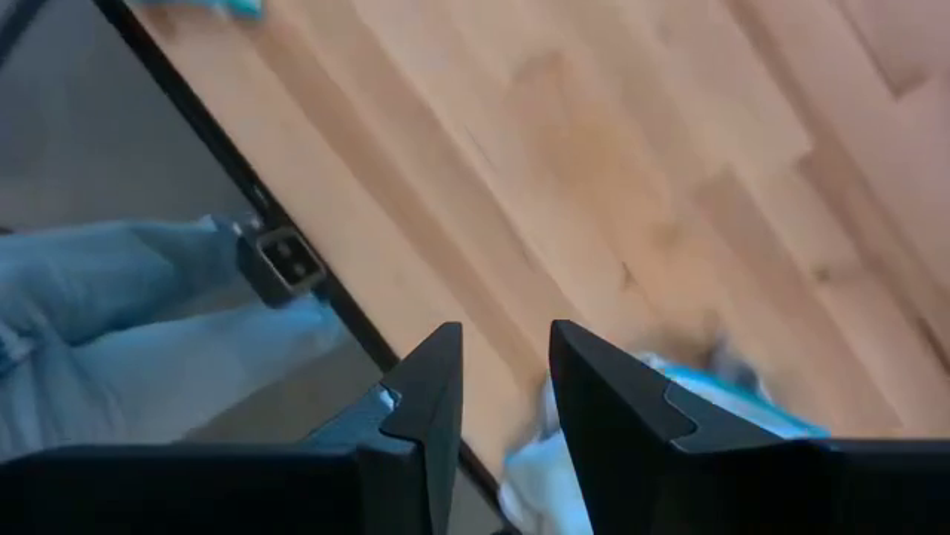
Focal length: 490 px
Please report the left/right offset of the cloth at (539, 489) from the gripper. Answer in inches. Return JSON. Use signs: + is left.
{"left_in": -1.4}

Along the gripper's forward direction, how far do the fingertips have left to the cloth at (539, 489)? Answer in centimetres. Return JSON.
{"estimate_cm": 18.0}

